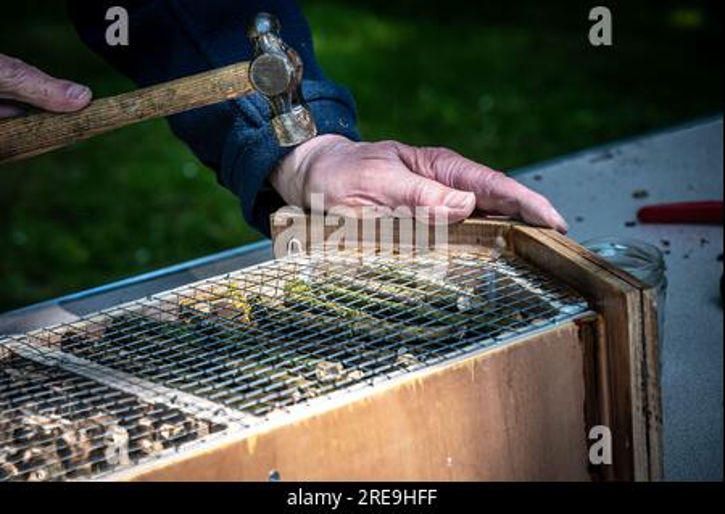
Question: Straight-line distance, the point at [253, 110] to the metal hammer head at [279, 82]? No need to be exact. Use a full sentence.
Answer: In the real scene, the point at [253, 110] and the metal hammer head at [279, 82] are separated by 14 cm, point to point.

Question: How much distance separates the camera from the metal hammer head at [279, 82]? No need to be exact. Use a full sentence.
Answer: The camera sees the metal hammer head at [279, 82] at a depth of 96 cm.

Question: Find which of the point at [55, 439] and the point at [271, 165] lies farther from the camera. Use a full sentence.
Answer: Of the point at [55, 439] and the point at [271, 165], the more remote from the camera is the point at [271, 165].

